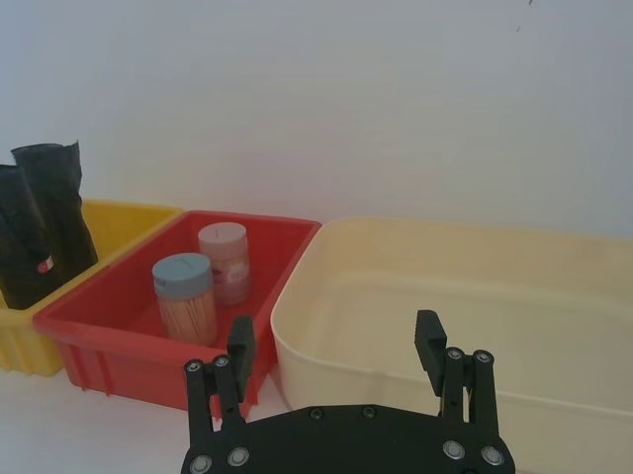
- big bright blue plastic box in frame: no
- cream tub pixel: <445, 297>
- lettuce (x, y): lettuce not visible
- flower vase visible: no
